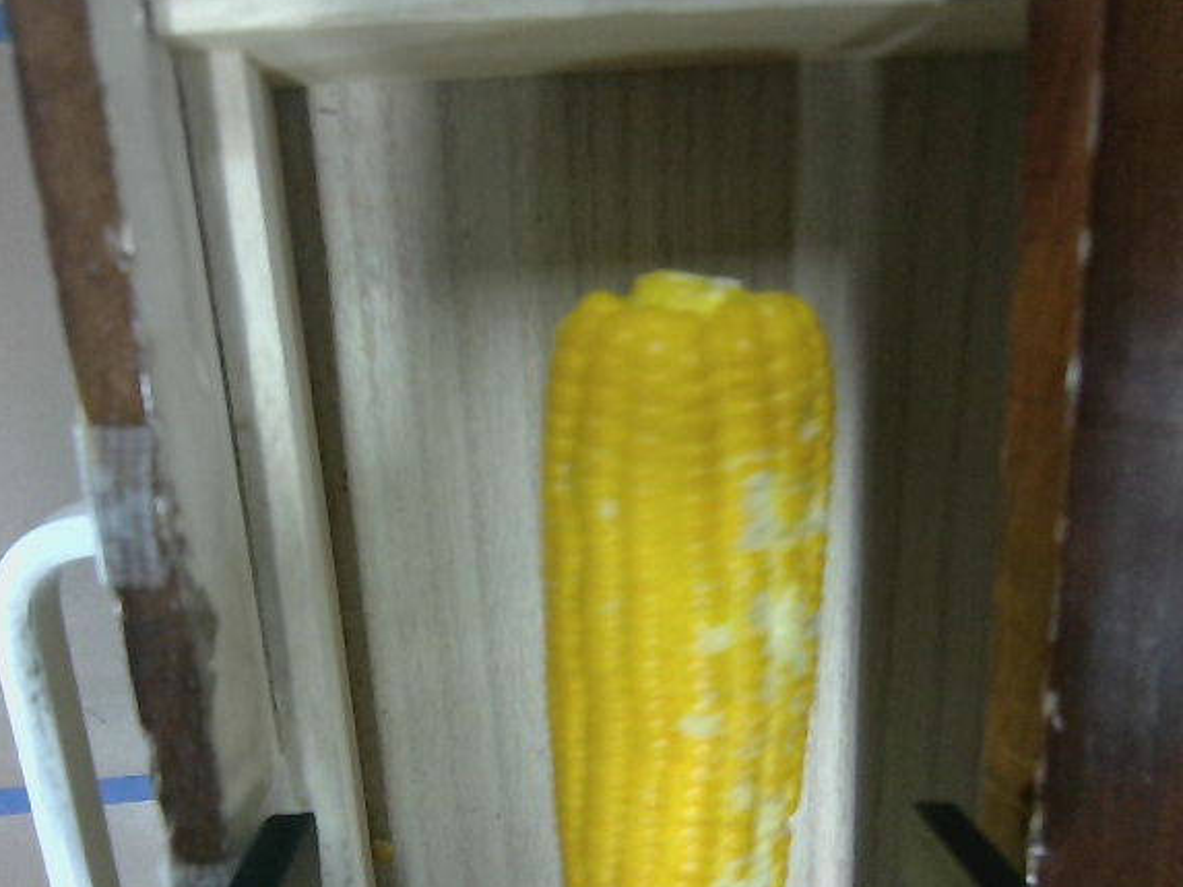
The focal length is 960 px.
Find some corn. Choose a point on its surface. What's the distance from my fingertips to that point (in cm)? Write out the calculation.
Where the fingertips would meet: pixel (602, 829), depth ≈ 16.0 cm
Corn: pixel (690, 384), depth ≈ 14.7 cm
Ahead = object depth - fingertip depth = 14.7 - 16.0 = -1.3 cm
Right of the fingertips ≈ 1.3 cm
Down from the fingertips ≈ -7.3 cm
Straight-line distance = √(ahead² + right² + down²) = √((-1.3)² + 1.3² + (-7.3)²) = 7.5 cm
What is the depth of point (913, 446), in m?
0.206
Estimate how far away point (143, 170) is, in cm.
12.0
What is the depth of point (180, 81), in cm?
13.5
